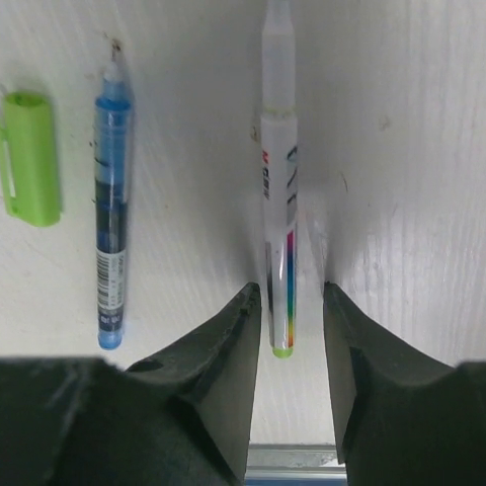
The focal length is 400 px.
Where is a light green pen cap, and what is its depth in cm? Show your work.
Location: (25, 141)
Edge pixels: (20, 92), (32, 224)
Span in the image = √((32 − 20)² + (224 − 92)²) = 133 px
Physical span ≈ 4.0 cm
Depth = focal length × physical span ÷ span in the image = 400 × 4.0 ÷ 133 = 12.0 cm
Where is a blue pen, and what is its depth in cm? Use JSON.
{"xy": [113, 106], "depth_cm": 10.5}
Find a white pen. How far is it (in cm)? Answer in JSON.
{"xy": [277, 118], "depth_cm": 10.6}
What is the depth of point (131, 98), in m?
0.110
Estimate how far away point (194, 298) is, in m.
0.157
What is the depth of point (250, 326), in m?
0.112
